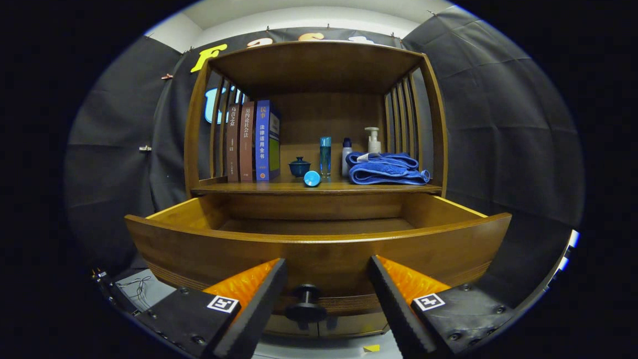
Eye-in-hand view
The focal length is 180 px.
the spot at column 380, row 287 to the pump bottle at pixel column 373, row 141 dist: 53.4 centimetres
the drawer at pixel column 317, row 253 depth from viewpoint: 13.1 centimetres
more remote of the small blue lidded cup at pixel column 299, row 166 and the wooden cabinet at pixel column 314, row 121: The wooden cabinet
the folded blue towel at pixel column 385, row 169 z distance from camera: 35.8 centimetres
lens-to-tall blue bottle at pixel column 325, row 156 distance: 55.9 centimetres
depth of the pump bottle at pixel column 373, row 141: 56.1 centimetres
the drawer at pixel column 317, row 253 to the wooden cabinet at pixel column 314, row 121 dist: 59.9 centimetres
the countertop at pixel column 355, row 188 camera range: 32.1 centimetres
